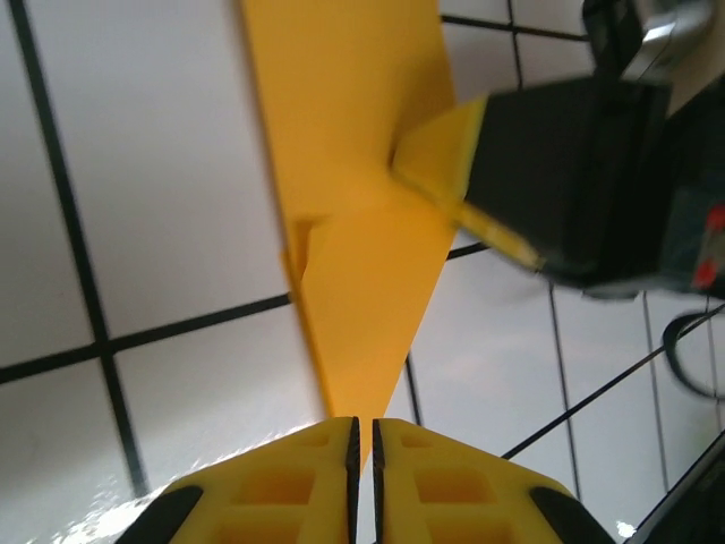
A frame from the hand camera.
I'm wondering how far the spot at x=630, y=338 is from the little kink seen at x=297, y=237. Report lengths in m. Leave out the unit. 0.24
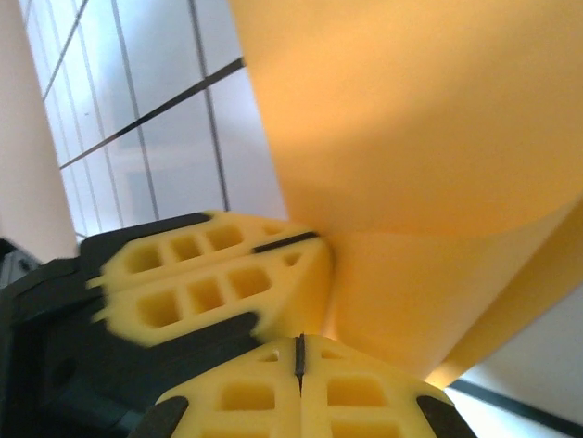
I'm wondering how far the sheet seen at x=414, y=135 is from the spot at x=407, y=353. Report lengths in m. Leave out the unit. 0.06
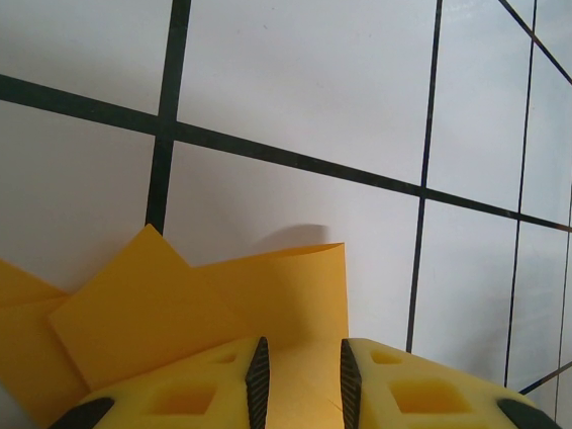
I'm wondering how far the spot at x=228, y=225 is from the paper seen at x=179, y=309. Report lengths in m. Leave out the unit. 0.02
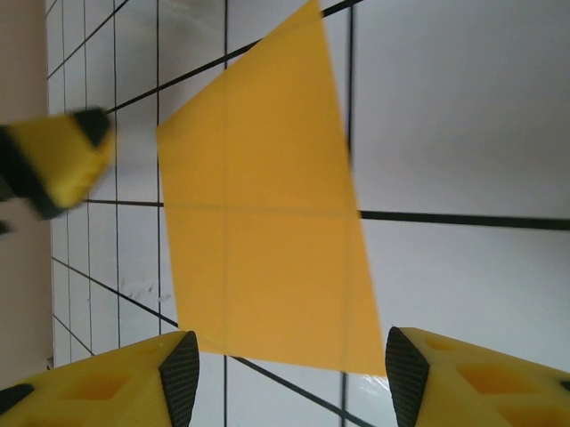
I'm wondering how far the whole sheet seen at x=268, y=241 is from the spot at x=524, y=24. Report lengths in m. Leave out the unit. 0.15
